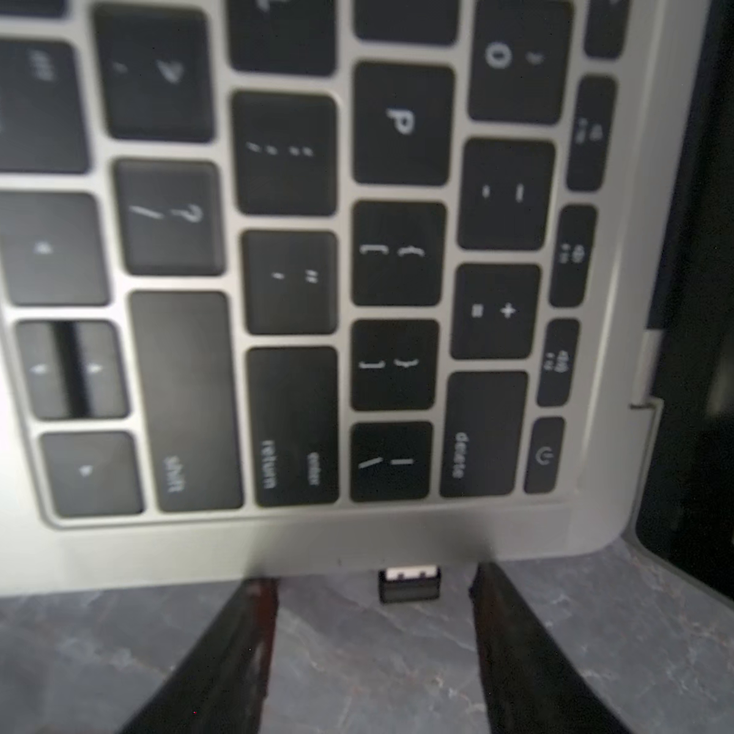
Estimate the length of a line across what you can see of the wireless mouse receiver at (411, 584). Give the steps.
Actual size ≈ 1.5 cm
Edge pixels: (378, 586), (440, 583)
Size in the image = sqrt((440 - 378)^2 + (586 - 583)^2) = 62 px
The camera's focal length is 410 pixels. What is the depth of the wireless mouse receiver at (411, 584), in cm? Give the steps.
Depth = focal length * actual size / size in the image = 410 * 1.5 / 62 = 9.9 cm
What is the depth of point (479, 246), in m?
0.069
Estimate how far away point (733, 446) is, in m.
0.076
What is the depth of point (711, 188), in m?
0.072
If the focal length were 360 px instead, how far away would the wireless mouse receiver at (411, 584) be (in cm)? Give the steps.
Depth = focal length * actual size / size in the image = 360 * 1.5 / 62 = 8.7 cm
